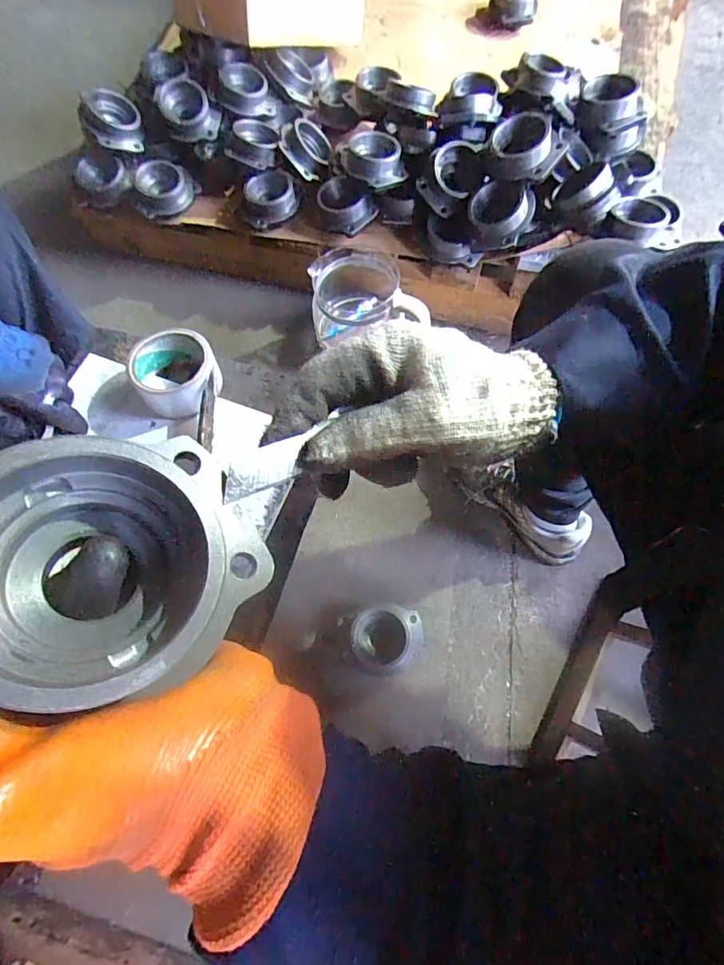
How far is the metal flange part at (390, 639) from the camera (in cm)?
65.0
